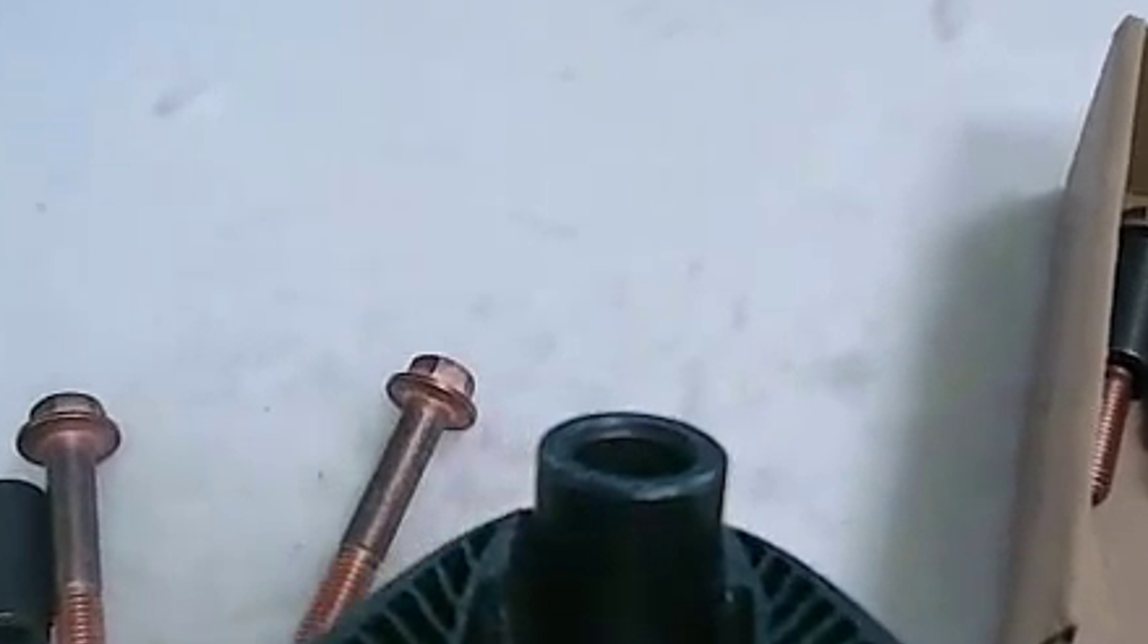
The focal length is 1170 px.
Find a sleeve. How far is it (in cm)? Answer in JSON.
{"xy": [627, 504], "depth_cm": 11.5}
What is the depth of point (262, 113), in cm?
33.8
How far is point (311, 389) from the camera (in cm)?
27.7
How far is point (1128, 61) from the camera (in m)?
0.255
